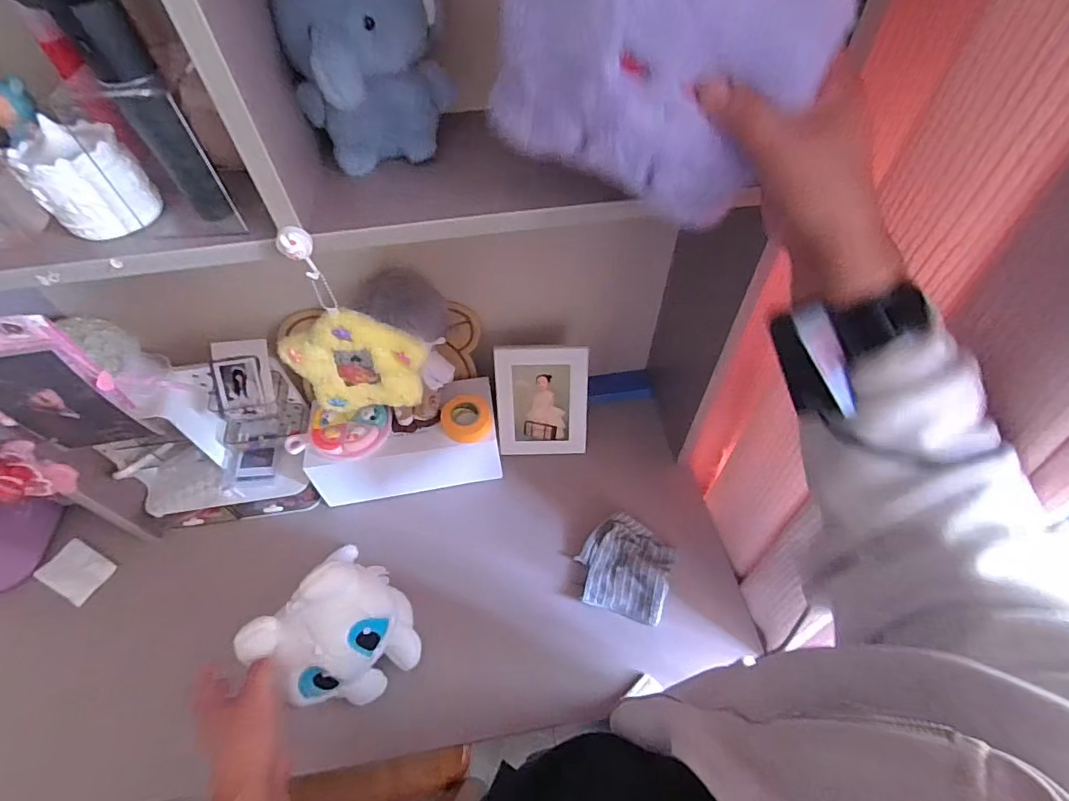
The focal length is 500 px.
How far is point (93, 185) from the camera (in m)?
0.362
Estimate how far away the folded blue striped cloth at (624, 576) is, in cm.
71.0
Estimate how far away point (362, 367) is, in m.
0.502
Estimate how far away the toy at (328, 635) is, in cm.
56.6
